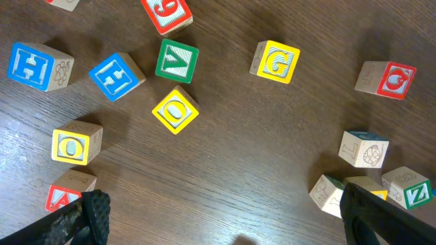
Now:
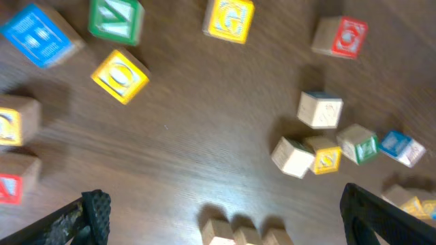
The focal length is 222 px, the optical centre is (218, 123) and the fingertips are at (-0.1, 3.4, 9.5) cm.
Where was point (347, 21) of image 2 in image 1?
[394, 66]
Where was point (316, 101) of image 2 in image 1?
[359, 140]
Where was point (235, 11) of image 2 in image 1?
[282, 56]
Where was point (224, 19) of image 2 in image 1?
[272, 63]
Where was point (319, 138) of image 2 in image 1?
[363, 179]
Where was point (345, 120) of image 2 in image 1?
[392, 162]
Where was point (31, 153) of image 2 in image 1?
[91, 172]
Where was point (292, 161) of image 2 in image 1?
[333, 201]
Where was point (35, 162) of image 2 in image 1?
[94, 180]
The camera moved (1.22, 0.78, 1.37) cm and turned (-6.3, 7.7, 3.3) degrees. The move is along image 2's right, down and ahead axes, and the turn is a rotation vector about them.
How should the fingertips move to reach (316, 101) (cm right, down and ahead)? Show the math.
In image 1: (359, 140)
Lens distortion: small
Without the rotation = (359, 140) rotated by (6.3, -7.7, -3.3) degrees = (320, 108)
Shift in y = 108 - 101 = 7 px, too small to triangulate
Estimated depth: about 22.3 cm
Right of the camera = (x - centre x) * depth / focal length = (316 - 218) * 22.3 / 222 = 9.8 cm
Down from the camera = (y - centre y) * depth / focal length = (101 - 123) * 22.3 / 222 = -2.2 cm
Offset = (right, down, depth) - fingertips = (9.8, -2.2, 22.3) - (-0.1, 3.4, 9.5) = (9.9, -5.6, 12.8) cm
Between the fingers? no
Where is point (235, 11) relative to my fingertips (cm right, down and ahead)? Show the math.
In image 1: (282, 56)
Lens distortion: small
Without the rotation = (282, 56) rotated by (6.3, -7.7, -3.3) degrees = (248, 28)
Shift in y = 28 - 11 = 17 px
Pixels from centre = 28 - 123 = -95 px
Depth = (focal length * move down - pixels from centre * move ahead) / shift = (222 * 0.78 - (-95) * 1.37) / 17 = (173.16 - (-130.15)) / 17 = 303.31 / 17 = 17.8 cm
Right of the camera = (x - centre x) * depth / focal length = (235 - 218) * 17.8 / 222 = 1.4 cm
Down from the camera = (y - centre y) * depth / focal length = (11 - 123) * 17.8 / 222 = -9.0 cm
Offset = (right, down, depth) - fingertips = (1.4, -9.0, 17.8) - (-0.1, 3.4, 9.5) = (1.5, -12.4, 8.3) cm
Between the fingers? no
